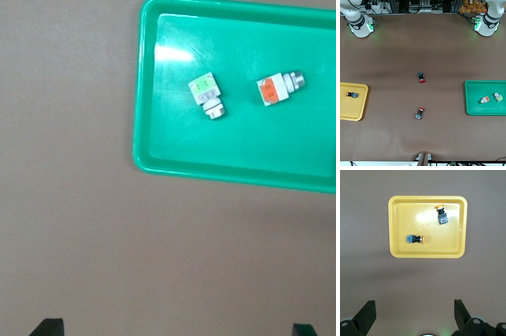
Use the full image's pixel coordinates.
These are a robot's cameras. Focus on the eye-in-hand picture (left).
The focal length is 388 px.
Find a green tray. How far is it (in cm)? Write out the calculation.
Pixel: (254, 177)
Endpoints: (244, 183), (263, 3)
Apparent size = √((263 − 244)² + (183 − 3)²) = 181 px
Physical size ≈ 25.1 cm
Distance from the camera = focal length × physical size / apparent size = 388 × 25.1 / 181 = 53.8 cm
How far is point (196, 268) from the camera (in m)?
0.657
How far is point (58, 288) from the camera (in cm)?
68.2
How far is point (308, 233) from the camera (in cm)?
63.0
